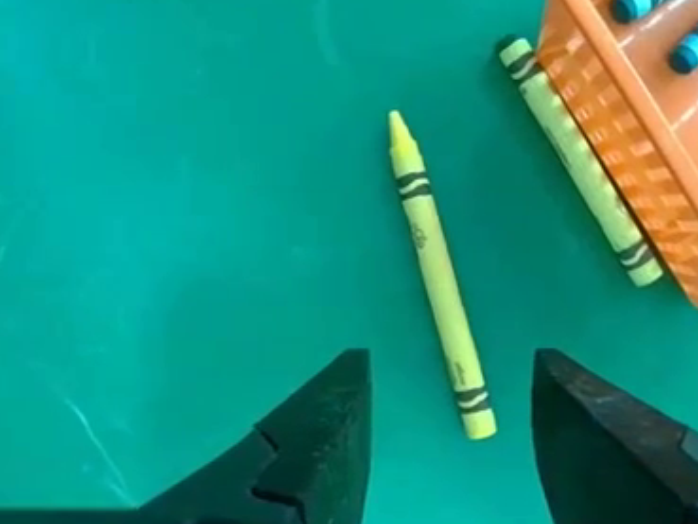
the darker green crayon at [577, 159] L/R of the fingertips: right
Up/down (gripper camera) from the tool axis to the darker green crayon at [577, 159]: up
gripper approach distance the thin yellow-green wax crayon at [437, 299]: 5.9 cm
the darker green crayon at [577, 159] range from camera: 17.0 cm
